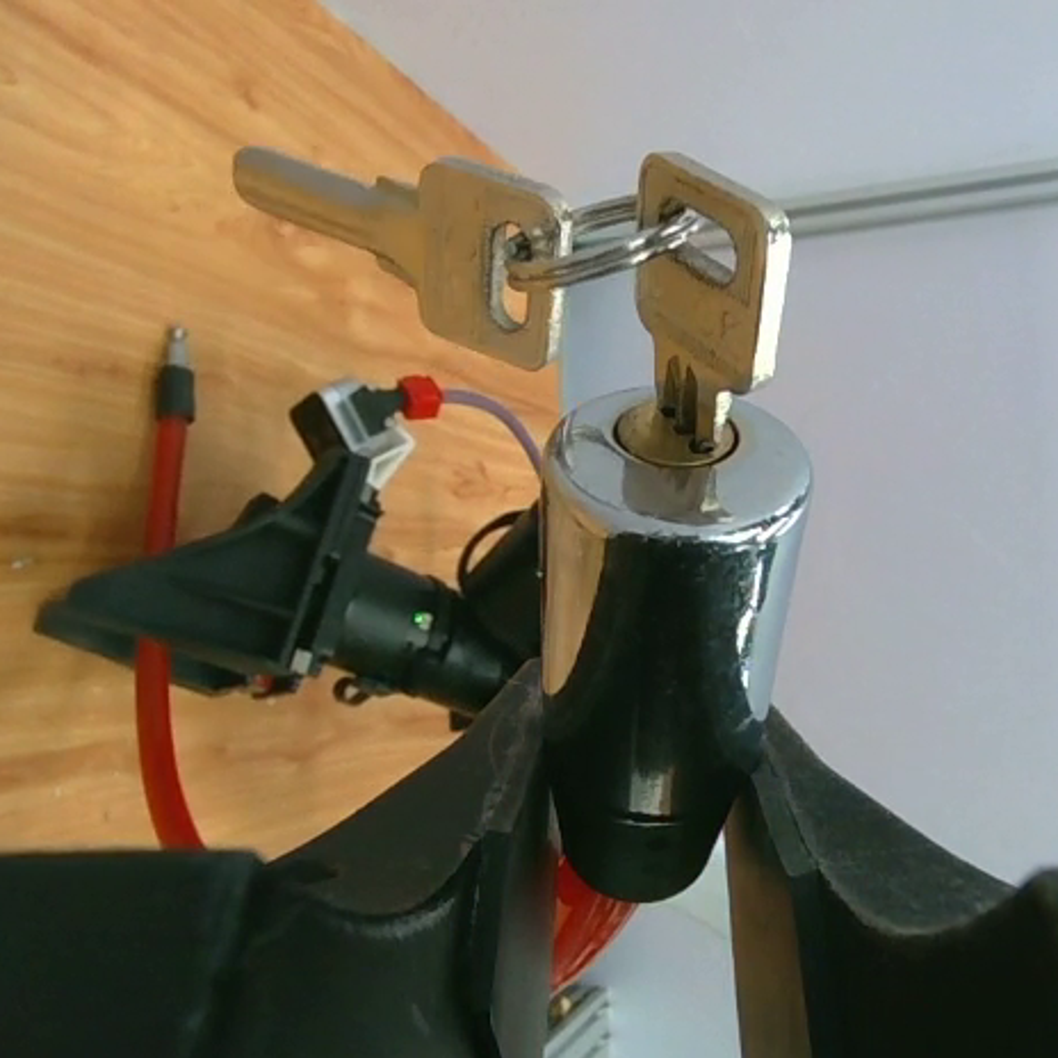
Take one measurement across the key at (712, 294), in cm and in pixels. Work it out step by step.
Physical size: about 2.7 cm
Opposite edges: (711, 457), (714, 174)
Size in the image = sqrt((714 - 711)^2 + (457 - 174)^2) = 283 px
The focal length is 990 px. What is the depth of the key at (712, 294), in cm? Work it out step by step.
Distance = focal length * physical size / size in the image = 990 * 2.7 / 283 = 9.4 cm
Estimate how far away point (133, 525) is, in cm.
45.8
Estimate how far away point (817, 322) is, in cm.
91.7
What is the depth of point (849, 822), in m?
0.086
